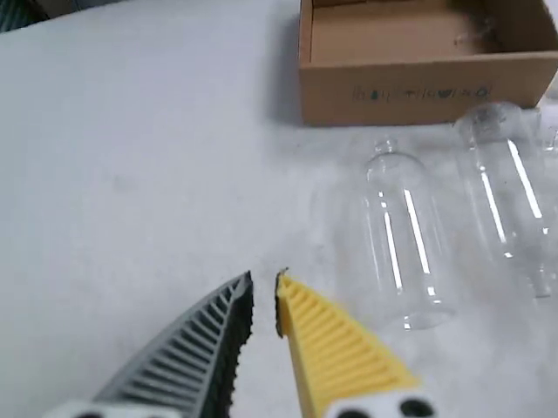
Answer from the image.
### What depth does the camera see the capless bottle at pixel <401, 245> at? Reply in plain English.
The camera is separated from the capless bottle at pixel <401, 245> by 24.2 cm.

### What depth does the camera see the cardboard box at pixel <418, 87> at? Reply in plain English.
The camera is separated from the cardboard box at pixel <418, 87> by 26.3 cm.

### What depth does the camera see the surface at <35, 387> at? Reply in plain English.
The camera is separated from the surface at <35, 387> by 22.1 cm.

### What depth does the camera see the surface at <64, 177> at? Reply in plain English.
The camera is separated from the surface at <64, 177> by 30.8 cm.

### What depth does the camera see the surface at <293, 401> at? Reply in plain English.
The camera is separated from the surface at <293, 401> by 20.3 cm.

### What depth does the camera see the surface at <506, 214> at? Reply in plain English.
The camera is separated from the surface at <506, 214> by 24.4 cm.

